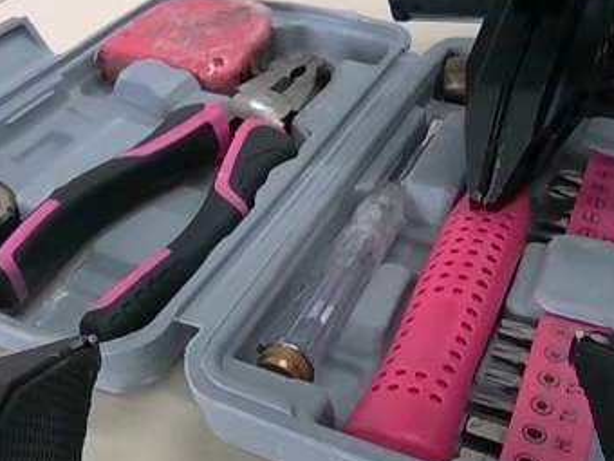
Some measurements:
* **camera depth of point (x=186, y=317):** 171mm
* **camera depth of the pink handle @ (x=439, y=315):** 165mm
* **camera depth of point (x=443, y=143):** 229mm
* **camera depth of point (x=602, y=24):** 200mm
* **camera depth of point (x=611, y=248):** 183mm
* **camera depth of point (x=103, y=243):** 205mm
